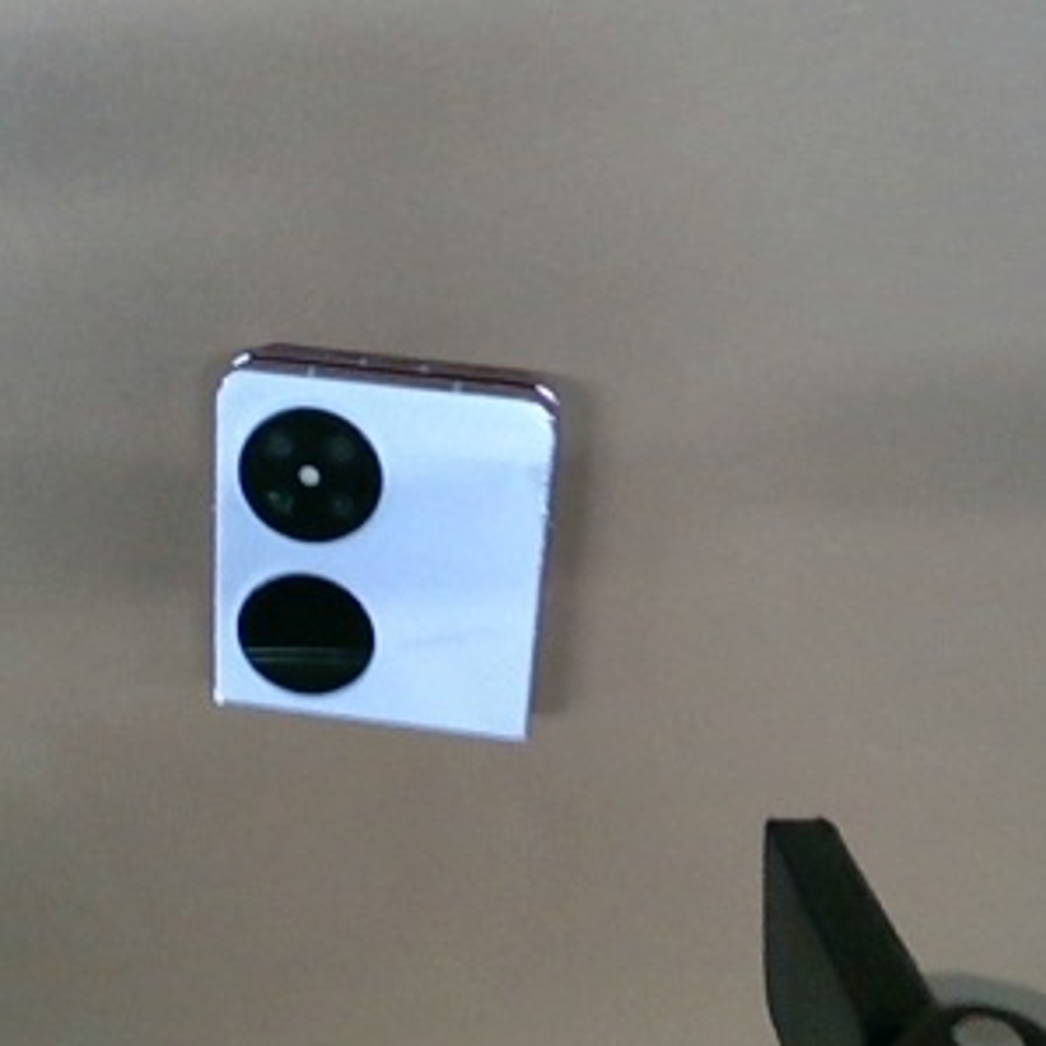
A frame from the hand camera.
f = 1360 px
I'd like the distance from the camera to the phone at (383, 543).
11.5 in
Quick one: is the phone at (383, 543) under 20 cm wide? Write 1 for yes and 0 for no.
1
